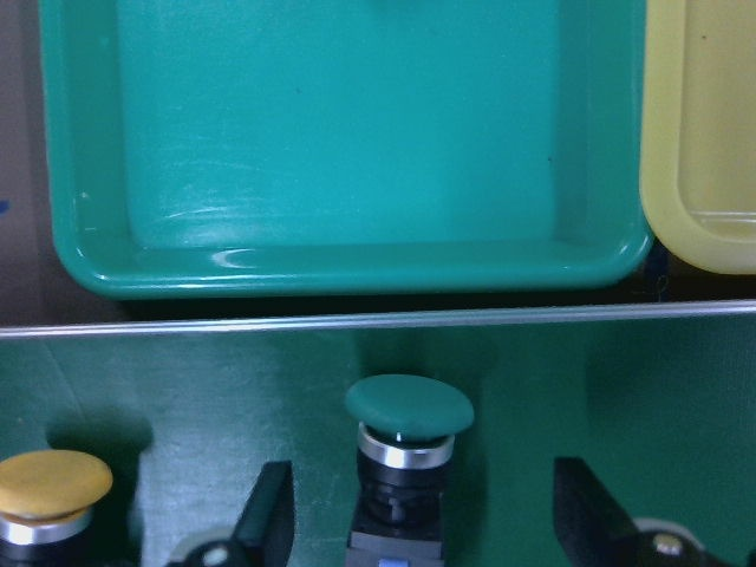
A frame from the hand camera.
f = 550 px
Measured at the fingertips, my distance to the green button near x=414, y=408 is 1 inch.
